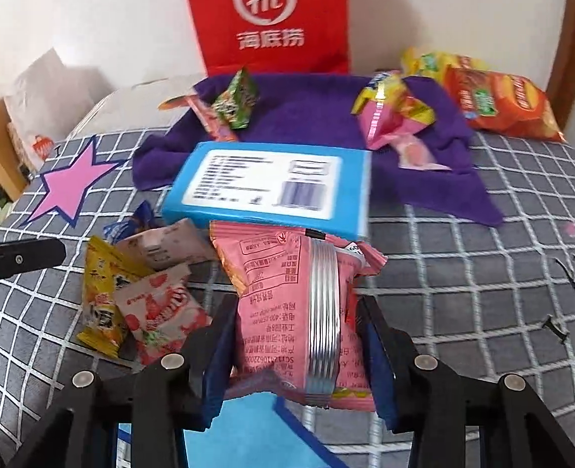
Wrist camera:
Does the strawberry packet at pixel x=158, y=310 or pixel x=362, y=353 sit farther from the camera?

the strawberry packet at pixel x=158, y=310

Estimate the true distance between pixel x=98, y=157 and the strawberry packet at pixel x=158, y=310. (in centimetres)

31 centimetres

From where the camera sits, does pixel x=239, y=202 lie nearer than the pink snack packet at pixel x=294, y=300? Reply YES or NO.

NO

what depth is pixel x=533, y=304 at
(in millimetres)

195 millimetres

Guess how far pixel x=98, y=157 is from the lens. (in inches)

15 inches

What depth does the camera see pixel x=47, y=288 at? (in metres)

0.25 metres

